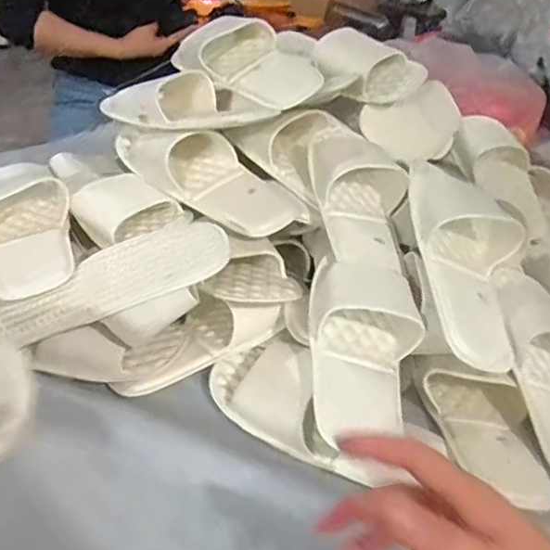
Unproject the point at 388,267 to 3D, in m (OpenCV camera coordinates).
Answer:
(0.115, -0.008, 0.593)

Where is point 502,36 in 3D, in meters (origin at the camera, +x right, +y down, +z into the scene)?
(0.532, -0.558, 1.364)

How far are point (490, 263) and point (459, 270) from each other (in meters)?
0.060

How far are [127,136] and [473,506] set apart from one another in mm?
548

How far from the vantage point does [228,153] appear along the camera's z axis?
676 mm

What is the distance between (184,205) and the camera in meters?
0.633

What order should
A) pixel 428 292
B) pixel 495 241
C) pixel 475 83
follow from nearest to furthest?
1. pixel 428 292
2. pixel 495 241
3. pixel 475 83

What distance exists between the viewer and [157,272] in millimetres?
520

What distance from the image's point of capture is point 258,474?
0.475m

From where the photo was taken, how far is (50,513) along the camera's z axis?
450mm

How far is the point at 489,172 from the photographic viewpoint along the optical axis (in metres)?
0.869

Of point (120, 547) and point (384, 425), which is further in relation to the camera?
point (384, 425)

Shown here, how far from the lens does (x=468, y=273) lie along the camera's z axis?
0.595m

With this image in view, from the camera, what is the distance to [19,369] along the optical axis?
377 mm

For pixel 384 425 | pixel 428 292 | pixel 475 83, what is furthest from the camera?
pixel 475 83

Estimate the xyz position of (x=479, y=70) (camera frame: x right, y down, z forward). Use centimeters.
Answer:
(35.5, -35.7, 101.5)

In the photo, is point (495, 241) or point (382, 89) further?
point (382, 89)

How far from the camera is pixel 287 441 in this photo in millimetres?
506

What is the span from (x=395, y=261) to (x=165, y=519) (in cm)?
33.2

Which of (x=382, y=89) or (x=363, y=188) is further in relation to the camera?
(x=382, y=89)

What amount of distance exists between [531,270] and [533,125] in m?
0.448

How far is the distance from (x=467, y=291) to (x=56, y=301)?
1.275 ft

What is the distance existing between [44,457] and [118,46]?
3.098 ft
